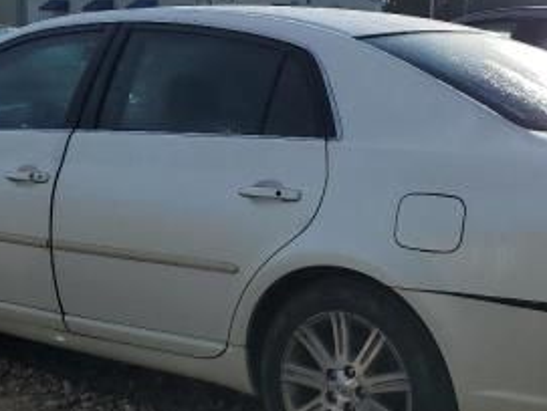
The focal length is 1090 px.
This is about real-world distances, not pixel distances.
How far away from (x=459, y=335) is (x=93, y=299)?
1556 millimetres

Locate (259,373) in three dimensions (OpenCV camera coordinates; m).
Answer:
(-0.05, 0.59, 3.78)

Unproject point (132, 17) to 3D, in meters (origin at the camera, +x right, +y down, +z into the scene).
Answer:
(-0.56, -0.75, 4.37)

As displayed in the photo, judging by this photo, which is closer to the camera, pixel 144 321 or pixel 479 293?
pixel 479 293

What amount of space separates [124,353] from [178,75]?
1074 mm

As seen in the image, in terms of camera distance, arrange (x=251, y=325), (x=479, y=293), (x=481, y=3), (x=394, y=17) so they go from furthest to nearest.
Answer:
(x=481, y=3) → (x=394, y=17) → (x=251, y=325) → (x=479, y=293)

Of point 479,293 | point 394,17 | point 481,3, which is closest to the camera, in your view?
point 479,293

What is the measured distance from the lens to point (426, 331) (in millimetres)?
3315

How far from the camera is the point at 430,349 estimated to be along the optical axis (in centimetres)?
332

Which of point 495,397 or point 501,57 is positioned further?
point 501,57

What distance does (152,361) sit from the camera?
4.08 meters

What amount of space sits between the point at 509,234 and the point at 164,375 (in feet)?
6.72

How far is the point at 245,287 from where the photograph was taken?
12.1 feet

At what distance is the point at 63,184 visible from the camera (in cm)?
422

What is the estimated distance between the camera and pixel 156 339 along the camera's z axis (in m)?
4.02

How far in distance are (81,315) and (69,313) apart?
65 millimetres

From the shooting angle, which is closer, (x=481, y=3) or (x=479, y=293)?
(x=479, y=293)

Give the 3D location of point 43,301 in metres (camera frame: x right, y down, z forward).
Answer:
(-0.91, 0.38, 4.36)

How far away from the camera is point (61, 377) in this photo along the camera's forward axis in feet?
15.4

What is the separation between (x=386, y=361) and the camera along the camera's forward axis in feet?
11.3

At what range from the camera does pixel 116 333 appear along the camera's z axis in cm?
413

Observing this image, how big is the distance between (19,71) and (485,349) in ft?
8.13

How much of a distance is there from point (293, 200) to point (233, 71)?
658 mm
